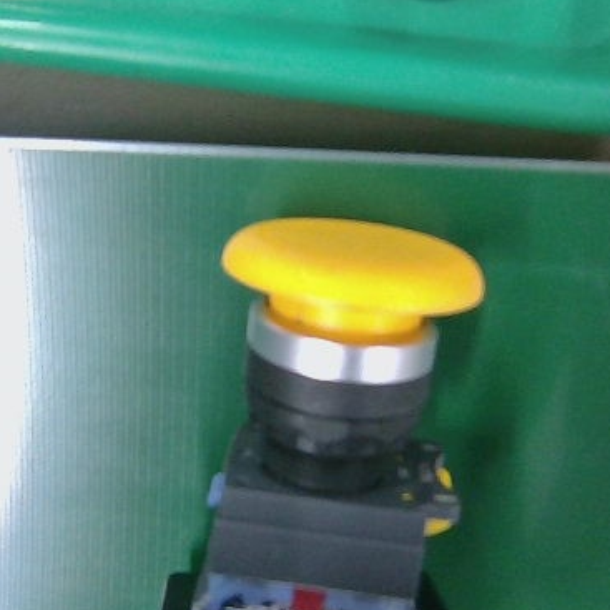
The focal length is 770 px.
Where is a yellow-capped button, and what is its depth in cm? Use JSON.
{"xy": [353, 281], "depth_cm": 11.7}
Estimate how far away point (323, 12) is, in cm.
19.4
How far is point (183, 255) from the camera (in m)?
0.142
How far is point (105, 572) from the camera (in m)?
0.154
